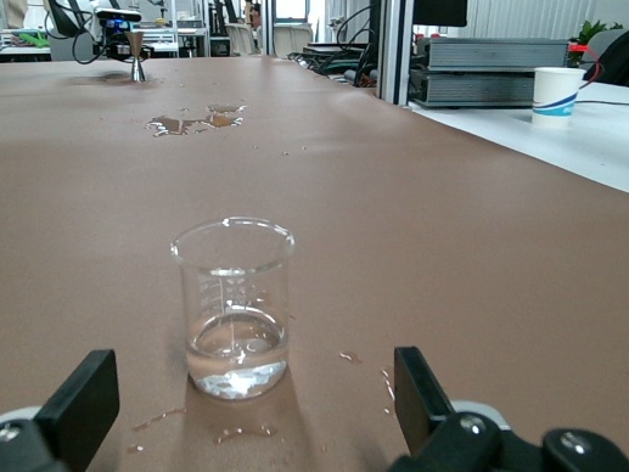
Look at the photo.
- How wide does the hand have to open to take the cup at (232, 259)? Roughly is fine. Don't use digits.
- five centimetres
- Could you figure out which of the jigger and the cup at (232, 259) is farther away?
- the jigger
